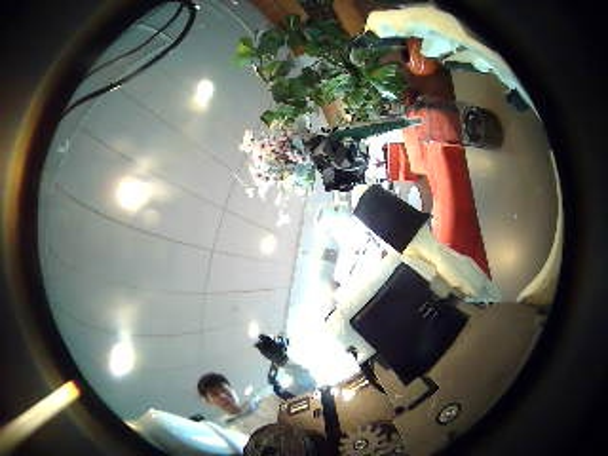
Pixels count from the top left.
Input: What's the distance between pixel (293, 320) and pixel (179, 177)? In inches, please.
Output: approximately 127.0 in
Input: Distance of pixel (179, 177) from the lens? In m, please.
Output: approximately 1.117 m
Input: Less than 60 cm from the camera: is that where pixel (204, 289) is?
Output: nope
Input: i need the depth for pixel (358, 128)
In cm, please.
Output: approximately 30.1 cm
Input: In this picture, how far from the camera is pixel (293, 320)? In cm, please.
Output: approximately 277.0 cm
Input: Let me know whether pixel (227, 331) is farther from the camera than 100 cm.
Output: yep
